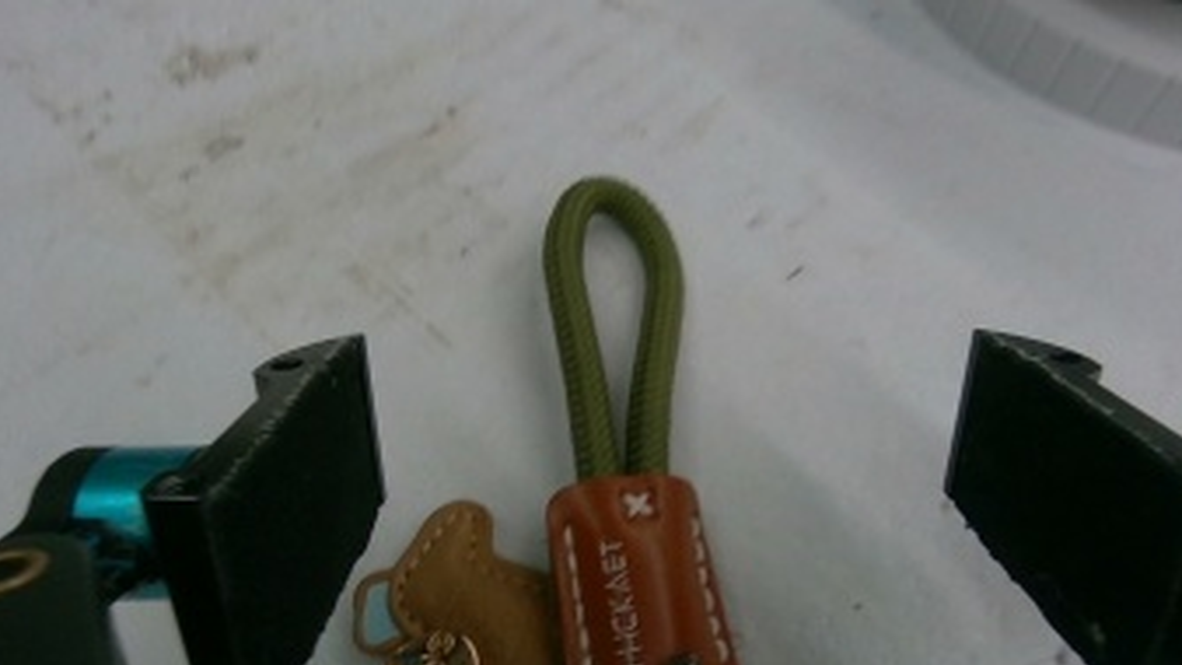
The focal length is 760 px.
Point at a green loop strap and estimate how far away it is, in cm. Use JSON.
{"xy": [606, 197], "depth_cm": 15.1}
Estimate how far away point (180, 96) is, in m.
0.173
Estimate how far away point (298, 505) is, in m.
0.082
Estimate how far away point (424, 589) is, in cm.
11.2
